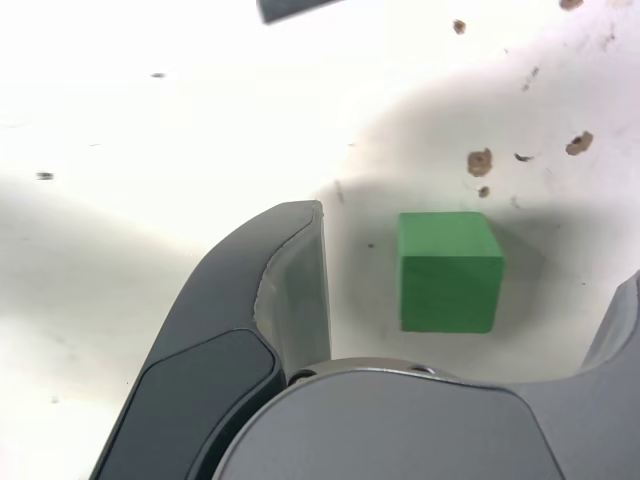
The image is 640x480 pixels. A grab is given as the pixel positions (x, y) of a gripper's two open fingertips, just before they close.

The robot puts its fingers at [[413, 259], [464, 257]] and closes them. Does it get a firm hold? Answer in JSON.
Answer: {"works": false, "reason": "too_narrow"}

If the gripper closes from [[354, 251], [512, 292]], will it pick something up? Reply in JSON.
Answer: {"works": true}

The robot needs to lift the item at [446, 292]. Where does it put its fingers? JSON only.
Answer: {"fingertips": [[372, 257], [507, 258]]}

